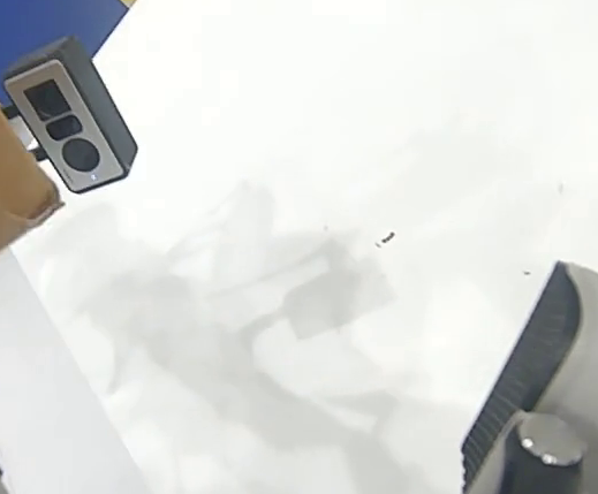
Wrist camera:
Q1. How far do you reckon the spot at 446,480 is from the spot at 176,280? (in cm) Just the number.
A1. 22.2

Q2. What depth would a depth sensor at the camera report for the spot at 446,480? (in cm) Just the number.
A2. 25.8

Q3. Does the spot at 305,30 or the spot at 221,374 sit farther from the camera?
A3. spot at 305,30

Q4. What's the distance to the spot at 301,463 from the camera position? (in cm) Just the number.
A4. 29.3

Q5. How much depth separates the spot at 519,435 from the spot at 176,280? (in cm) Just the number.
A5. 31.9

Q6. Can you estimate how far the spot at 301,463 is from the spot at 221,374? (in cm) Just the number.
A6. 7.7

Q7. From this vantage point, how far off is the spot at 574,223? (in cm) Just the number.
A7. 28.5

